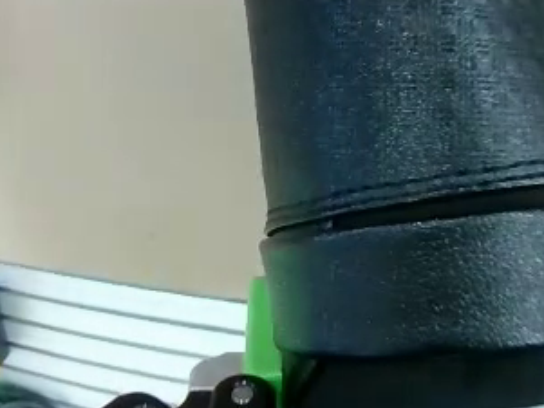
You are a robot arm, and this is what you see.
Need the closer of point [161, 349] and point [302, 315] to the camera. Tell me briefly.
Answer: Looks like point [302, 315].
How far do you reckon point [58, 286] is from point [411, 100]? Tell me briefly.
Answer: Just about 0.483 m.
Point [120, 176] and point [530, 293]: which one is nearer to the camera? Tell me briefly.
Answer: It looks like point [530, 293] is nearer.
